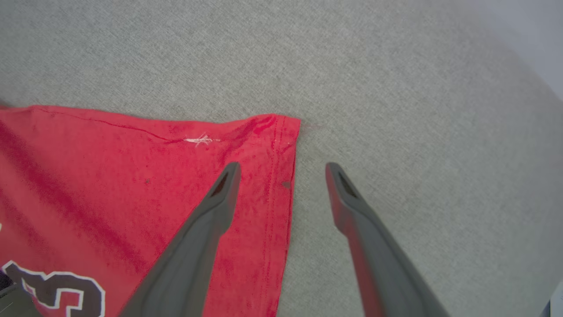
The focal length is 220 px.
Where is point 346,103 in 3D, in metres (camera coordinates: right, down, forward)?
(0.057, -0.045, 0.186)

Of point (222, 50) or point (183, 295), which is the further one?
point (222, 50)

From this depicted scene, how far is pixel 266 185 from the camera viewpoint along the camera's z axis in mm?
178

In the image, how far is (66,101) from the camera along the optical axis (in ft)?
0.556

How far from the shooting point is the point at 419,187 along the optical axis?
0.193 metres

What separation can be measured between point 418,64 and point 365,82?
2.29 inches

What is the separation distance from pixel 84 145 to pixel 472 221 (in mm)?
354

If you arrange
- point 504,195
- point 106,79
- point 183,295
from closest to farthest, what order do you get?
point 183,295 → point 106,79 → point 504,195

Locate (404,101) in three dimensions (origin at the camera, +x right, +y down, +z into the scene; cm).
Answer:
(11.2, -4.9, 19.2)

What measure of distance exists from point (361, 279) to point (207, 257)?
0.049 m

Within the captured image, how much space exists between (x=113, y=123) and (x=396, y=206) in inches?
9.87

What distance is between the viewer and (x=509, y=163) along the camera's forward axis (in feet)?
0.675

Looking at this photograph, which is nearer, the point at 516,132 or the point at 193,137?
the point at 193,137

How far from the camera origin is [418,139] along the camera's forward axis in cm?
19.3

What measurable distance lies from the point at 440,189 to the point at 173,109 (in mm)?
246

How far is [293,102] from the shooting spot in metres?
0.182

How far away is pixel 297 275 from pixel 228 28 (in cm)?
21.9

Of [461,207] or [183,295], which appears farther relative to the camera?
[461,207]

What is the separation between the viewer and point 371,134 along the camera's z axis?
0.188m

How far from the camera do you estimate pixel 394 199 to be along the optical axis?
0.624 feet

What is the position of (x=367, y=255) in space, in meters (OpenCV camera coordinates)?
(0.027, 0.030, 0.065)

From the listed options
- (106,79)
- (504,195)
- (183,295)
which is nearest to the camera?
(183,295)

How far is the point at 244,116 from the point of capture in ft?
0.584
